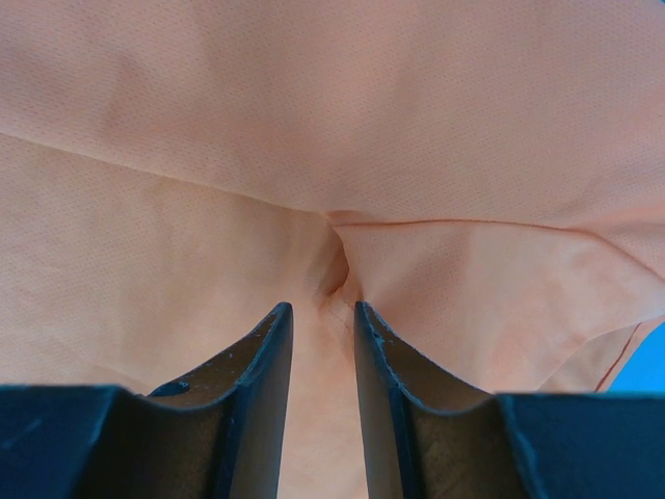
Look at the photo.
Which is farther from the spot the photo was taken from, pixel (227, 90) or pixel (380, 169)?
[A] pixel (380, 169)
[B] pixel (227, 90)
A
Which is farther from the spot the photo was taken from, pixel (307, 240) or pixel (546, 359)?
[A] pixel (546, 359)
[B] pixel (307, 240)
A
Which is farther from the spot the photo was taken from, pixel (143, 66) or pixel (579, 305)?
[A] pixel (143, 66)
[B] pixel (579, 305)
B
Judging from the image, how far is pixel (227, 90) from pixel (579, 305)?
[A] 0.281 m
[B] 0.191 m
B
